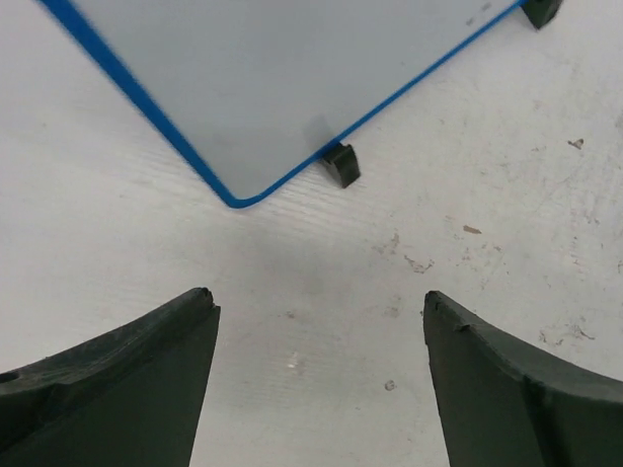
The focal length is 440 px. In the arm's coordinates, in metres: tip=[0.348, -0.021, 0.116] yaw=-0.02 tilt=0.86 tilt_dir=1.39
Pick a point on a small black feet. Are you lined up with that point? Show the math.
Small black feet: pixel (338, 159)
Going straight down, the gripper lands at: (289, 269)
Gap right in the image ≈ 0.025 m
Gap up in the image ≈ 0.062 m
Image right, in the arm's axes = (cos(yaw), sin(yaw)) = (cos(-0.02), sin(-0.02)) = (1.000, -0.020)
Image up, in the arm's axes = (-sin(yaw), cos(yaw)) = (0.020, 1.000)
Move = gap right × image right + gap up × image up = 0.025 × (1.000, -0.020) + 0.062 × (0.020, 1.000) = (0.026, 0.061) m
Target = tip + move = (0.348, -0.021) + (0.026, 0.061) = (0.374, 0.040) m
Distance to move = √(0.026² + 0.061²) = 0.066 m
Lined up (within 0.02 m)? 0.066 ≥ 0.02, so no
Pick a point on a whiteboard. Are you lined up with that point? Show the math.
Whiteboard: pixel (254, 78)
Going straight down, the gripper lands at: (289, 269)
Gap right in the image ≈ -0.021 m
Gap up in the image ≈ 0.077 m
Image right, in the arm's axes = (cos(yaw), sin(yaw)) = (cos(-0.02), sin(-0.02)) = (1.000, -0.020)
Image up, in the arm's axes = (-sin(yaw), cos(yaw)) = (0.020, 1.000)
Move = gap right × image right + gap up × image up = -0.021 × (1.000, -0.020) + 0.077 × (0.020, 1.000) = (-0.019, 0.077) m
Target = tip + move = (0.348, -0.021) + (-0.019, 0.077) = (0.329, 0.056) m
Distance to move = √((-0.019)² + 0.077²) = 0.079 m
Lined up (within 0.02 m)? 0.079 ≥ 0.02, so no
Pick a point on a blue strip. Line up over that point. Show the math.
Blue strip: pixel (102, 55)
Going straight down, the gripper lands at: (289, 269)
Gap right in the image ≈ -0.060 m
Gap up in the image ≈ 0.068 m
Image right, in the arm's axes = (cos(yaw), sin(yaw)) = (cos(-0.02), sin(-0.02)) = (1.000, -0.020)
Image up, in the arm's axes = (-sin(yaw), cos(yaw)) = (0.020, 1.000)
Move = gap right × image right + gap up × image up = -0.060 × (1.000, -0.020) + 0.068 × (0.020, 1.000) = (-0.059, 0.069) m
Target = tip + move = (0.348, -0.021) + (-0.059, 0.069) = (0.289, 0.048) m
Distance to move = √((-0.059)² + 0.069²) = 0.091 m
Lined up before the move (within 0.02 m)? 0.091 ≥ 0.02, so no
